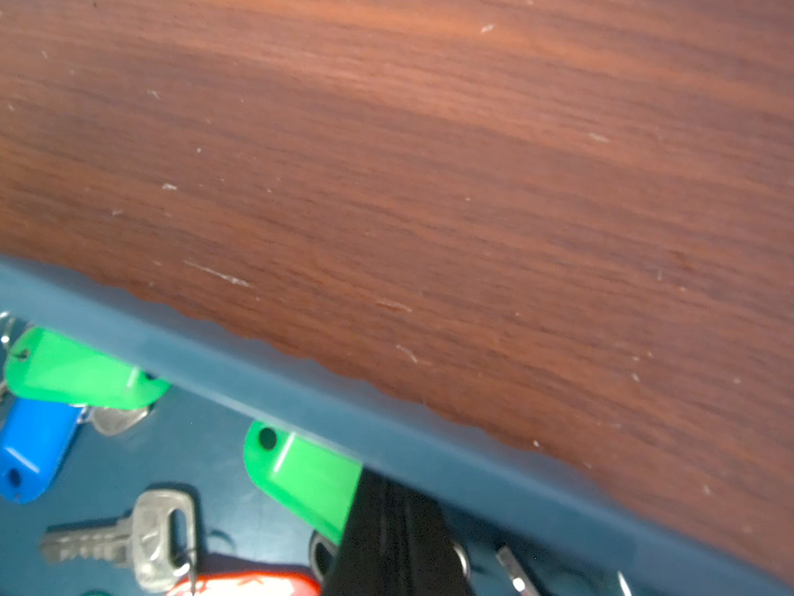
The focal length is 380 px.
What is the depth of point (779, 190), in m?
0.11
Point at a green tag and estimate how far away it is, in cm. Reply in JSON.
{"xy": [305, 475], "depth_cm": 10.0}
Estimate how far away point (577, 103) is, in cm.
11.9
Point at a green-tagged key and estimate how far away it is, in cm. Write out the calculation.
Pixel: (59, 370)
Edges: (8, 352), (140, 407)
Size in pixels = sqrt((140 - 8)^2 + (407 - 352)^2) = 143 px
True size ≈ 4.4 cm
Distance from the camera = focal length * true size / size in pixels = 380 * 4.4 / 143 = 11.7 cm
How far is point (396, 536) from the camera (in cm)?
6.9
